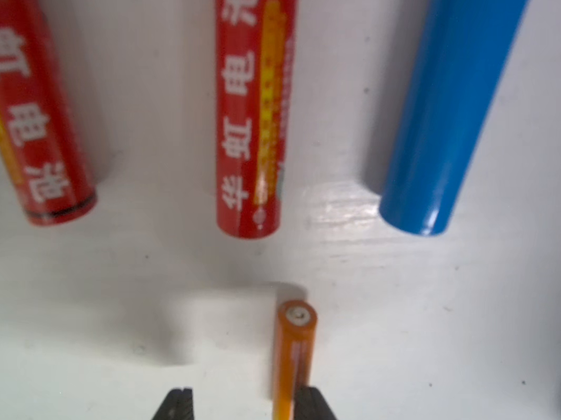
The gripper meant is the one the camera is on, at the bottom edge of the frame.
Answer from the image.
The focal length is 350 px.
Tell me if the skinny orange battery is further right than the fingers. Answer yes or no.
yes

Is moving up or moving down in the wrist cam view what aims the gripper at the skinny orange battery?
up

